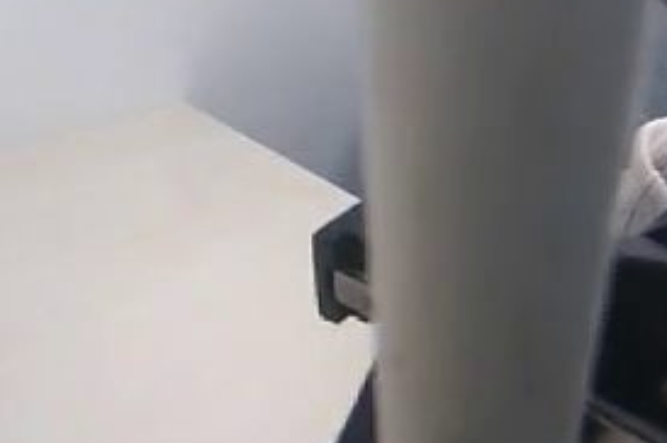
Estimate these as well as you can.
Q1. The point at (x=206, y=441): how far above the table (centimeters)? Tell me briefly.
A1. It's 0.0 cm up.

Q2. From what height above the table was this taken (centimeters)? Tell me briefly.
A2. It's 36.1 cm up.

